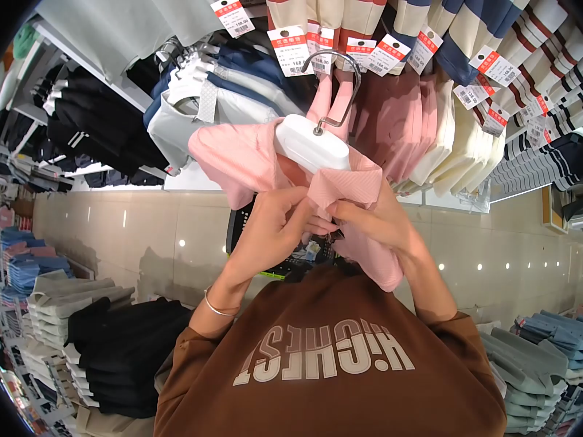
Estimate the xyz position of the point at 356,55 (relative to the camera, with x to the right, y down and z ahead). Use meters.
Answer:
(0.104, -0.272, 0.287)

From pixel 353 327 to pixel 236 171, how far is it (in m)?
0.262

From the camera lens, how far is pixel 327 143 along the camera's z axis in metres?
0.223

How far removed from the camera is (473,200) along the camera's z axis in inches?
45.83

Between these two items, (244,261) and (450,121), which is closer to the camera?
(244,261)

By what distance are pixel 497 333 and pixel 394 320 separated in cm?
133.3

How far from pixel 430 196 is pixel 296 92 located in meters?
1.110

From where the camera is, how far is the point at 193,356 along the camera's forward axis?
24.0 centimetres

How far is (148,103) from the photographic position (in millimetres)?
553

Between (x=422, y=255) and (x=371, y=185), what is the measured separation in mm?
111

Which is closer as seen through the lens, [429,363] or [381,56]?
[429,363]

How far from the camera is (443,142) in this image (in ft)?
1.442

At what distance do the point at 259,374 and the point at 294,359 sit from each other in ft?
0.132

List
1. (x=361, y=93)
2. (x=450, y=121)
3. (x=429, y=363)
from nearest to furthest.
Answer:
(x=429, y=363)
(x=450, y=121)
(x=361, y=93)

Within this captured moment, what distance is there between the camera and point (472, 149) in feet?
1.376

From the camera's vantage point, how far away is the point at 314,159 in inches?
9.59

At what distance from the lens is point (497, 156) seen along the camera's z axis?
0.419m

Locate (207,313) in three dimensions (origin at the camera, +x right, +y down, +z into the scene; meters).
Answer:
(-0.120, 0.133, 0.279)

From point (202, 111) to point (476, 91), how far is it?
598mm

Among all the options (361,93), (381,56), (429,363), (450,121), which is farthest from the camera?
(361,93)

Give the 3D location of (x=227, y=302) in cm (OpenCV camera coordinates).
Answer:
(-8.6, 11.1, 27.4)

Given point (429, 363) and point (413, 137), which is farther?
point (413, 137)

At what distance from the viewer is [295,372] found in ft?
0.589
